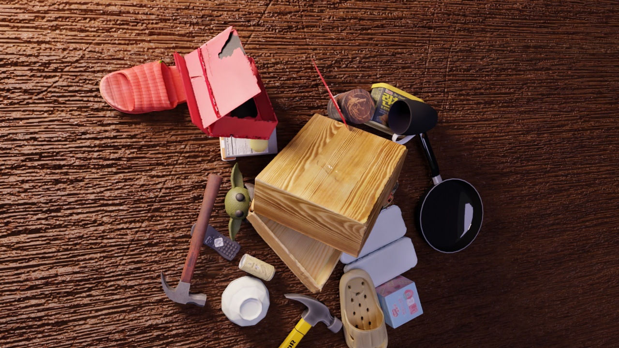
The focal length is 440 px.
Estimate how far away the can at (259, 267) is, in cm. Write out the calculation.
Endpoints: (240, 259), (273, 275)
True size ≈ 8.8 cm
Apparent size = √((273 - 240)² + (275 - 259)²) = 37 px
Distance = focal length × true size / apparent size = 440 × 8.8 / 37 = 104.6 cm
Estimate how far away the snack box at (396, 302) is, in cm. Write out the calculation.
Endpoints: (392, 278), (406, 322)
True size ≈ 12.0 cm
Apparent size = √((406 - 392)² + (322 - 278)²) = 46 px
Distance = focal length × true size / apparent size = 440 × 12.0 / 46 = 114.8 cm
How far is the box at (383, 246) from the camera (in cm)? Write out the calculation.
Endpoints: (344, 272), (409, 237)
True size ≈ 19.3 cm
Apparent size = √((409 - 344)² + (272 - 237)²) = 74 px
Distance = focal length × true size / apparent size = 440 × 19.3 / 74 = 114.8 cm
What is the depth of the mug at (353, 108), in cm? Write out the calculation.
Endpoints: (326, 106), (375, 106)
True size ≈ 11.6 cm
Apparent size = 375 - 326 = 49 px
Distance = focal length × true size / apparent size = 440 × 11.6 / 49 = 104.2 cm
